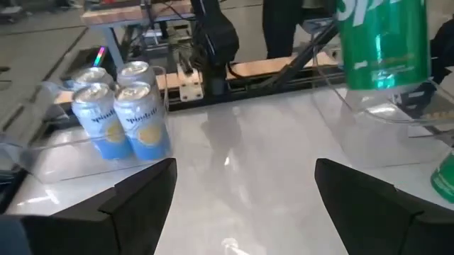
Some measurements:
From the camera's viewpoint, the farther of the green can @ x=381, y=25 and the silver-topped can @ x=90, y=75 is the silver-topped can.
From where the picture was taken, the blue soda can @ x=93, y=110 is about 34 centimetres away.
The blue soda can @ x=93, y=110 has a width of 6 centimetres.
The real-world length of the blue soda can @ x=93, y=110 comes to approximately 12 centimetres.
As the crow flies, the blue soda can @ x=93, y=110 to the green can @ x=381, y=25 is 36 centimetres.
